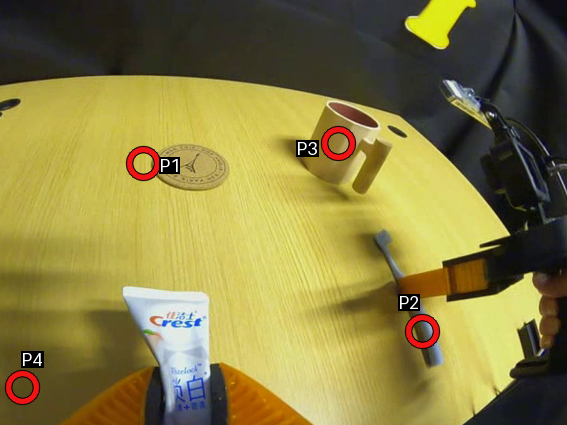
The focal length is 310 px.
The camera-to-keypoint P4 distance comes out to 110 millimeters.
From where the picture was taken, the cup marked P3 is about 367 millimeters away.
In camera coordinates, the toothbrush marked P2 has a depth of 278 millimeters.
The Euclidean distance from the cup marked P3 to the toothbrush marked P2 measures 263 millimeters.
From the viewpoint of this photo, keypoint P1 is 316 millimeters away.
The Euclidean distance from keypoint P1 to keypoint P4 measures 289 millimeters.
